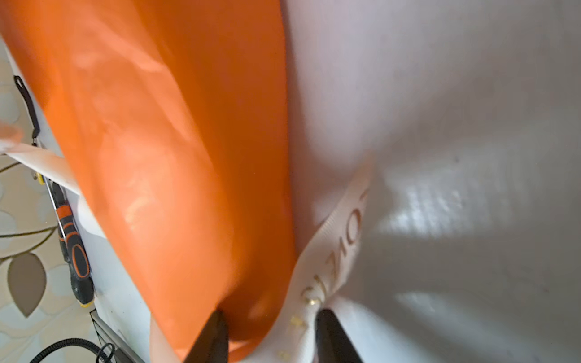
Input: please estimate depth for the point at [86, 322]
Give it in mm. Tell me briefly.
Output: From the lens, the point at [86, 322] is about 647 millimetres away.
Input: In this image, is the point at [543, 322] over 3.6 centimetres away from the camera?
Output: yes
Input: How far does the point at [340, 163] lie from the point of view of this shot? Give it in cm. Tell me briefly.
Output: The point at [340, 163] appears at a camera distance of 9.2 centimetres.
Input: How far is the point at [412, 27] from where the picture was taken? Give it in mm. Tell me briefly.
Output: The depth of the point at [412, 27] is 65 millimetres.
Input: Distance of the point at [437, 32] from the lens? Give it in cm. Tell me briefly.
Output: The distance between the lens and the point at [437, 32] is 6.3 centimetres.
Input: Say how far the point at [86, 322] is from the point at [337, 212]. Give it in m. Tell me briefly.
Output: The point at [337, 212] lies at a distance from the point at [86, 322] of about 0.767 metres.
